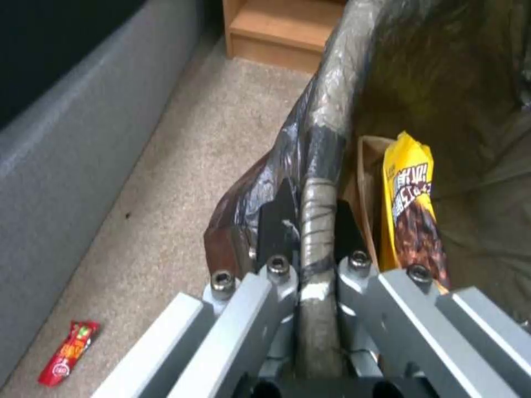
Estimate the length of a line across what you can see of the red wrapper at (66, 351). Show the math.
Real size ≈ 2.8 cm
Edge pixels: (59, 347), (78, 358)
Size in pixels = √((78 − 59)² + (358 − 347)²) = 22 px
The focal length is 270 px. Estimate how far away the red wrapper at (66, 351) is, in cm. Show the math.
Distance from the camera = focal length × real size ÷ size in pixels = 270 × 2.8 ÷ 22 = 34.4 cm
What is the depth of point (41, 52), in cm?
32.5
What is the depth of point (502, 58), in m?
0.179
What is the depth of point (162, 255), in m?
0.439
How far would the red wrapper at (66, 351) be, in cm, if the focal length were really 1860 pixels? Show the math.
Distance from the camera = focal length × real size ÷ size in pixels = 1860 × 2.8 ÷ 22 = 236.7 cm
